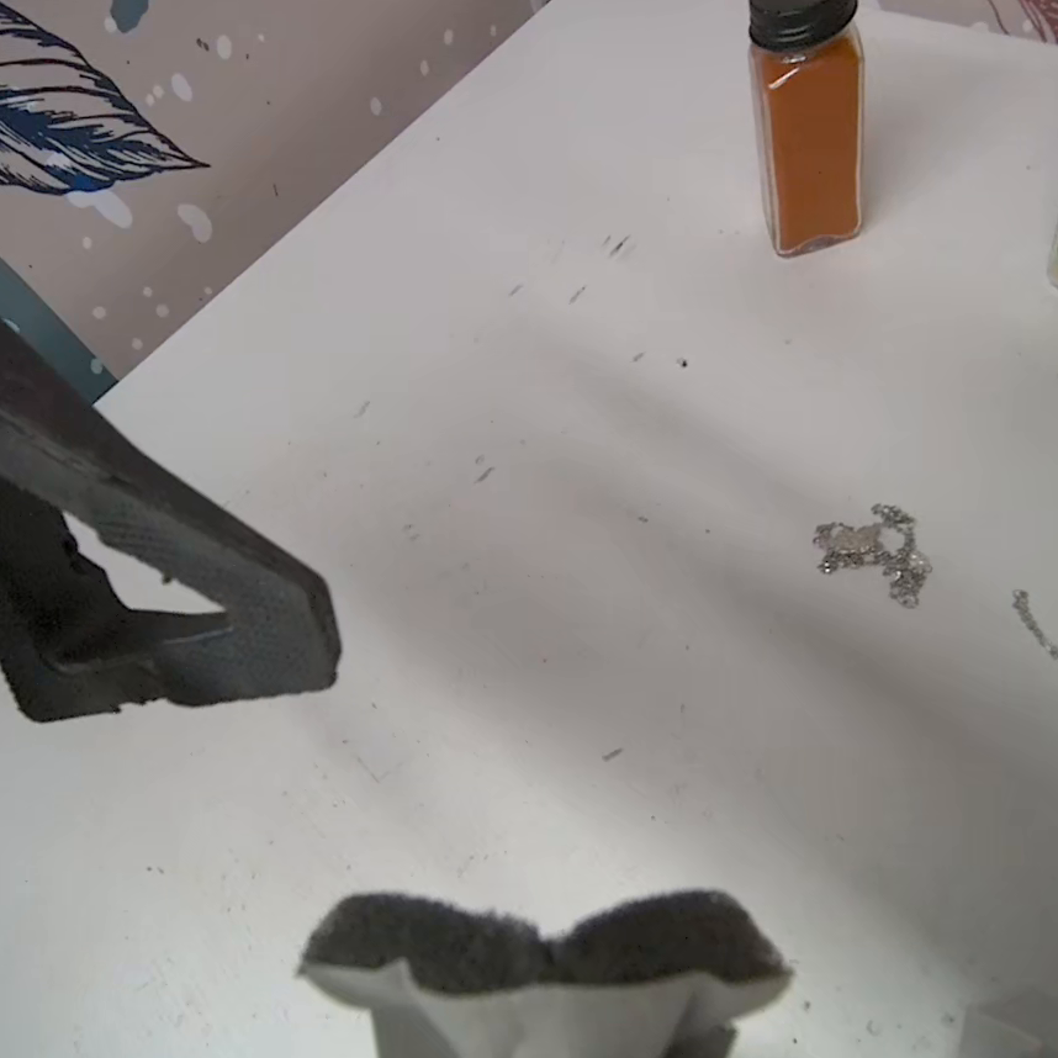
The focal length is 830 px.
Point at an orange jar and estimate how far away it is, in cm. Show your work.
Location: (802, 3)
Edges: (756, 107), (862, 98)
Size in the image = sqrt((862 - 756)^2 + (107 - 98)^2) = 106 px
Actual size: about 4.5 cm
Depth = focal length * actual size / size in the image = 830 * 4.5 / 106 = 35.2 cm
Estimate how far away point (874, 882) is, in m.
0.28
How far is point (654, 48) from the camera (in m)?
0.55
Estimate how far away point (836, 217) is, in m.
0.40
